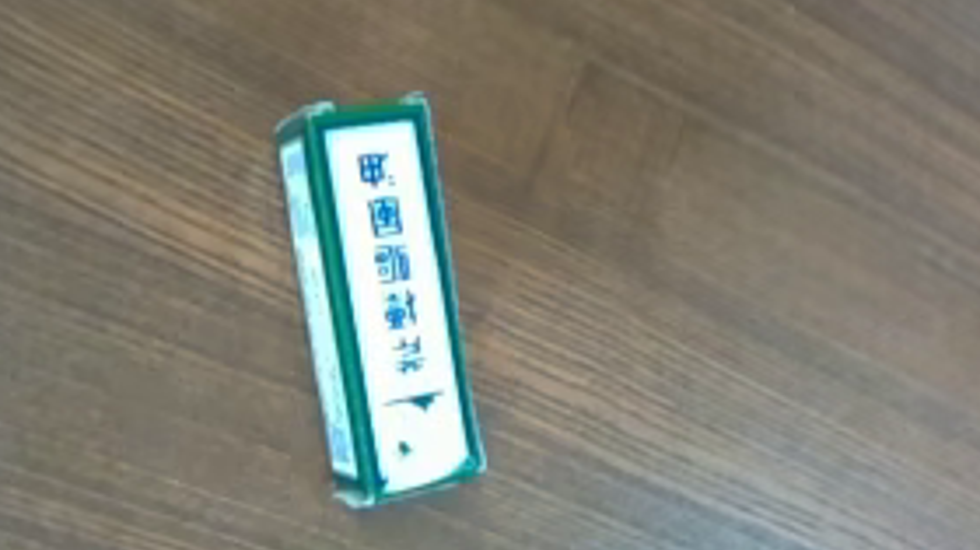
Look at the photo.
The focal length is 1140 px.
Need to know how long the white printed label near (x=390, y=225) is before moving on. Answer in metres. Tell me briefly. Answer: The real-world length of the white printed label near (x=390, y=225) comes to approximately 0.087 m.
Along its longest axis, how long is the green box near (x=358, y=162)? Answer in metres. Tell me briefly. Answer: The longest measurement of the green box near (x=358, y=162) is around 0.093 m.
I'm wondering whether the green box near (x=358, y=162) is less wide than 0.06 m. Return a boolean. Answer: true
